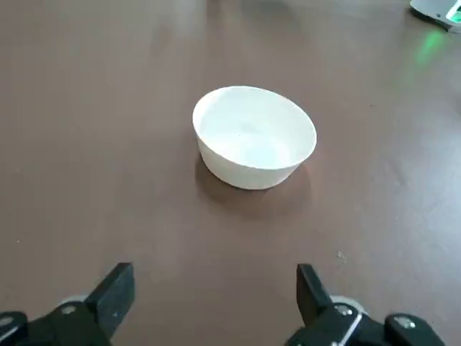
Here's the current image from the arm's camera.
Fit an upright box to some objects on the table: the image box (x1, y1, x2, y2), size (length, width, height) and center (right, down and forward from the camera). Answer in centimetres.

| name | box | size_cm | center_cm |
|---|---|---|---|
| white bowl | [193, 86, 316, 190] | [11.8, 11.4, 4.3] | [2.2, -3.5, 28.8] |

